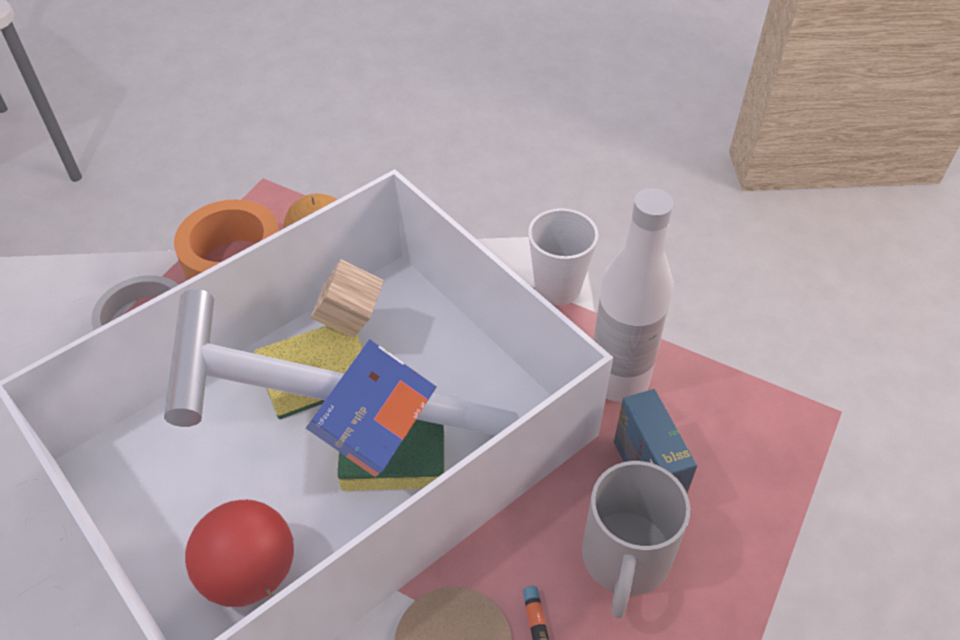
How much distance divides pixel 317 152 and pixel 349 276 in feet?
5.043

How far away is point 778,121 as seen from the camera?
203.6 centimetres

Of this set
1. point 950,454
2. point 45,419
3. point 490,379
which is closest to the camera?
point 45,419

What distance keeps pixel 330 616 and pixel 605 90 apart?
2.007 m

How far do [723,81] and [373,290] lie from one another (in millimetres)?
1909

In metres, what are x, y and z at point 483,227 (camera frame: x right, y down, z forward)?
(0.008, -0.216, 2.126)

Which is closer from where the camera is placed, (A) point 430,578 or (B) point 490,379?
(A) point 430,578

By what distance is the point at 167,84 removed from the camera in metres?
2.473

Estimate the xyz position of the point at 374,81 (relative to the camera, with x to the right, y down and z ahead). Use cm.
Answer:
(-28.8, -65.0, 248.0)

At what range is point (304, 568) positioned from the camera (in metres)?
0.754

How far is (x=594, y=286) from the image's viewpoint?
2010 mm

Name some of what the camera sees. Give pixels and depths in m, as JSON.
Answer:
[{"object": "box", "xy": [653, 437], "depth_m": 0.751}, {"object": "block", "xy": [347, 299], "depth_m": 0.823}]

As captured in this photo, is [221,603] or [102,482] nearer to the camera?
[221,603]

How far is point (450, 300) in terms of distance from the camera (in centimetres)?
93.6

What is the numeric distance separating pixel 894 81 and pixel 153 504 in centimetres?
179.7

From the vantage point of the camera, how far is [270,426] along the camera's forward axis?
842 millimetres

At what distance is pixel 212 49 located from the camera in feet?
8.448

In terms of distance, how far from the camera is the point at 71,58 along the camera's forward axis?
8.364 feet
